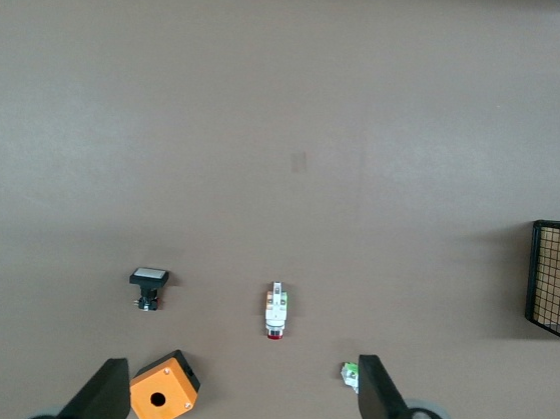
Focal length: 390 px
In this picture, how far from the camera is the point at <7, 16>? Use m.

0.561

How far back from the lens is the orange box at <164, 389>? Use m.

0.535

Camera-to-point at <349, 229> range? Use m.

0.594

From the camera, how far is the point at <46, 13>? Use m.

0.562

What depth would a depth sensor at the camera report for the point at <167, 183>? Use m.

0.583

